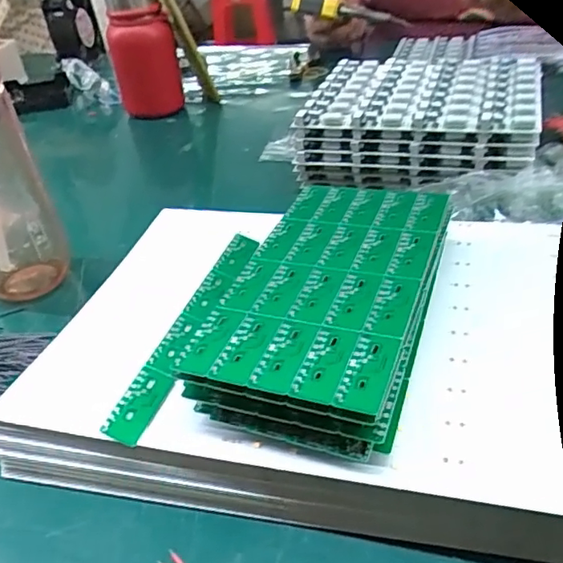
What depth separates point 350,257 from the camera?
32.7 centimetres

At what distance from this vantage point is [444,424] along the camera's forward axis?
0.27 meters

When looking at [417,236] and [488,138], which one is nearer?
[417,236]

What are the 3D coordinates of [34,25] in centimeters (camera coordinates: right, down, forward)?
(-49.1, -51.0, 113.4)

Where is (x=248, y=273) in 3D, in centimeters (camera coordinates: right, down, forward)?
(-1.9, -0.4, 32.5)

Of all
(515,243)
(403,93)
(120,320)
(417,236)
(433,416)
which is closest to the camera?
(433,416)

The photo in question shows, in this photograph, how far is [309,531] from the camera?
0.905ft

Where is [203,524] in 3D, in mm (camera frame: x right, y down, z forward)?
(-39, 123, 287)

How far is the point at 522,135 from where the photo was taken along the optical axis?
0.46 metres

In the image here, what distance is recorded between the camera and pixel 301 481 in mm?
264

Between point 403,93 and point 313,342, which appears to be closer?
point 313,342

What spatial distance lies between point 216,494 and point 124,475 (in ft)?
0.17

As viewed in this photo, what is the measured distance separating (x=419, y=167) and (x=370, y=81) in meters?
0.13

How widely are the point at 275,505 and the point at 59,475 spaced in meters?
0.12

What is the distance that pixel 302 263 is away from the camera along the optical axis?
12.88 inches

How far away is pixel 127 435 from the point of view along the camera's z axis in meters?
0.28

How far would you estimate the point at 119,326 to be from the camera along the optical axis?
1.431 feet

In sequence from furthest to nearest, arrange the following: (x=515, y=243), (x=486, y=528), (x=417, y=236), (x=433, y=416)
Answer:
(x=515, y=243) > (x=417, y=236) > (x=433, y=416) > (x=486, y=528)

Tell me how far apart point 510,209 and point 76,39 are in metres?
0.85

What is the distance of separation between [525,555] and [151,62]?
742 millimetres

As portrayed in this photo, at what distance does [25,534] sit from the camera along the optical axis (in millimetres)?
292

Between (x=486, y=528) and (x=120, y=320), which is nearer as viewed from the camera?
(x=486, y=528)

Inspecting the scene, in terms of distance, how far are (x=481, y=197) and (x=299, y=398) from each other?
295mm
